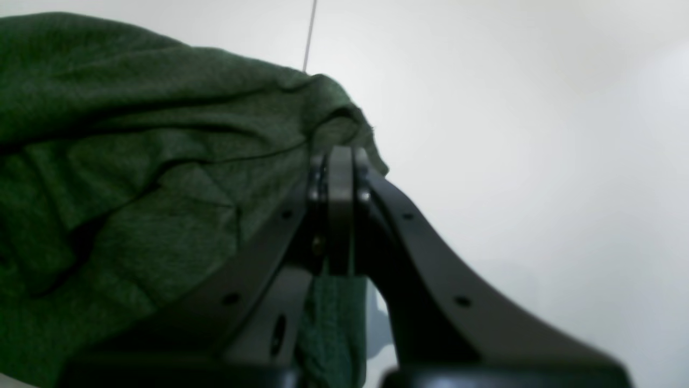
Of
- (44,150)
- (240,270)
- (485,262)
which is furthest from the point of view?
(485,262)

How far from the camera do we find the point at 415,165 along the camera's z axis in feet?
0.56

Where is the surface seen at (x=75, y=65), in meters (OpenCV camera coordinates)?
(-0.116, -0.055, 0.125)

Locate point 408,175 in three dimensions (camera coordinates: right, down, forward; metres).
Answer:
(0.036, -0.011, 0.169)

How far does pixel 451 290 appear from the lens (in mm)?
58

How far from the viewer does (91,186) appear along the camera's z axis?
12.8 cm

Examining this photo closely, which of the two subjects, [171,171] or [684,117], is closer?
[171,171]

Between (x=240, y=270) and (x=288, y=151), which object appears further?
(x=288, y=151)

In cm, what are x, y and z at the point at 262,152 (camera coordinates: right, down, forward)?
(-3.9, -2.0, 13.9)

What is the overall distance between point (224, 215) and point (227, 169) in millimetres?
22

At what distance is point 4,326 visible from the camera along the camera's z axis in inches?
4.94

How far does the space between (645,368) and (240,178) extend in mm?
298

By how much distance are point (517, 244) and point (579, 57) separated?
12.1cm

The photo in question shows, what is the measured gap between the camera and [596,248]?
0.624 ft

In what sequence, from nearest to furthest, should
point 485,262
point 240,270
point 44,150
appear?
1. point 240,270
2. point 44,150
3. point 485,262

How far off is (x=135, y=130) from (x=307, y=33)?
9.6 cm

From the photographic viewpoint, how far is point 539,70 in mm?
175

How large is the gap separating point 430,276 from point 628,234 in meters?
0.21

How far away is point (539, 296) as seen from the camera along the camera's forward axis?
0.614 feet

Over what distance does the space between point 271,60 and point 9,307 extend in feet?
0.54

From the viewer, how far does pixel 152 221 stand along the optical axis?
13.0 centimetres

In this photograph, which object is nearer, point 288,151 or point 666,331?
point 288,151

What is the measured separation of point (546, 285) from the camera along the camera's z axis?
18.7 cm
